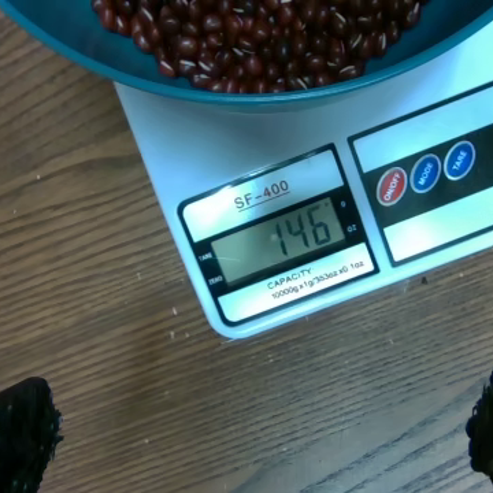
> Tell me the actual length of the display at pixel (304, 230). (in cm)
Around 5.1cm.
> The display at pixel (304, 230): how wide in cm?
Around 1.8cm.
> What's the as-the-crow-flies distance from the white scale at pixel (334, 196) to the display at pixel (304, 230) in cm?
Around 1.8cm.
